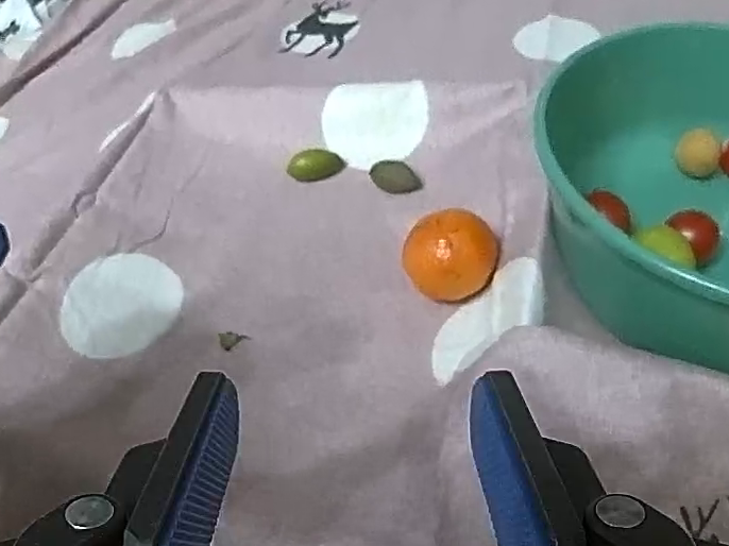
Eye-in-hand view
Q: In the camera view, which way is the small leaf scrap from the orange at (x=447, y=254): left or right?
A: Left
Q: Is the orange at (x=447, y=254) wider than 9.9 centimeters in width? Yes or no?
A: No
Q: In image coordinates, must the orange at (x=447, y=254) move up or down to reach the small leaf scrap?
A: Down
